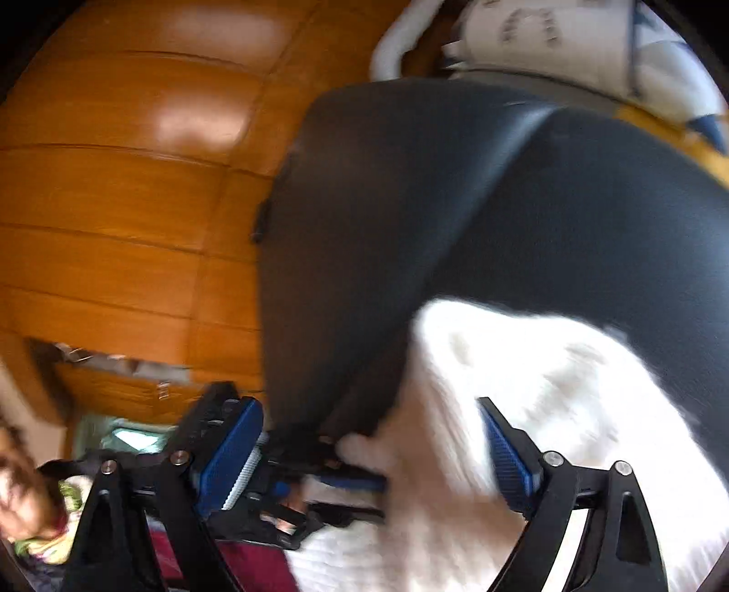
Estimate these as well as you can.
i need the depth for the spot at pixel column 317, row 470 Close to 197 millimeters.
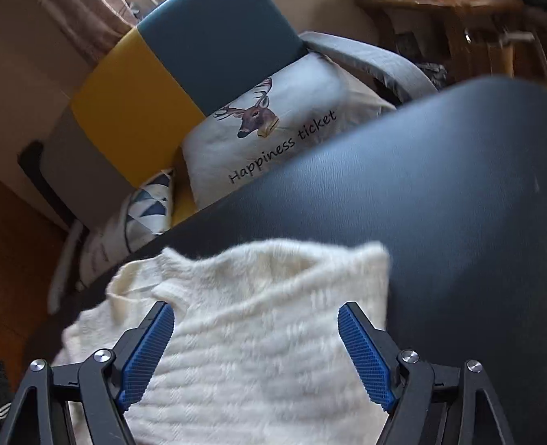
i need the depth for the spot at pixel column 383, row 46 Close to 795 millimeters.
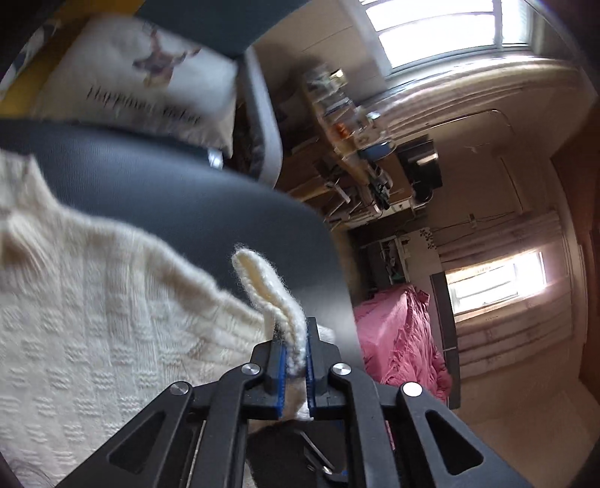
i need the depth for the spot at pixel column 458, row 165 Close to 2015 millimeters.
